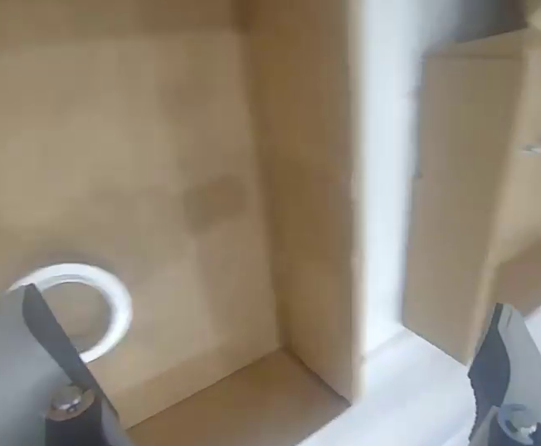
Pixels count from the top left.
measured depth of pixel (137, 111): 0.17 m
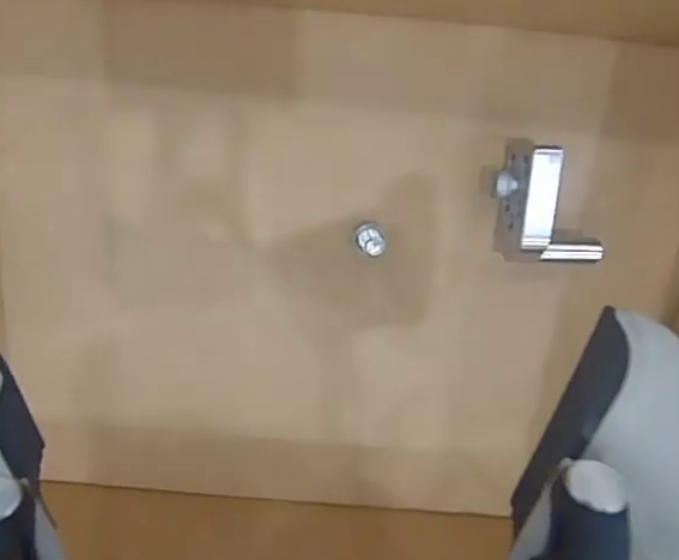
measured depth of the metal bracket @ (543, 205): 0.21 m
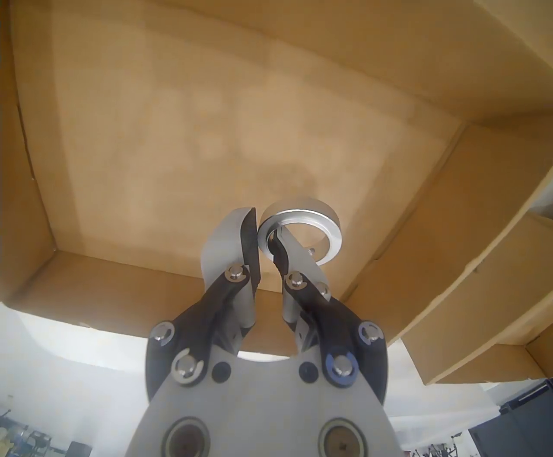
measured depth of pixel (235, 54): 0.12 m
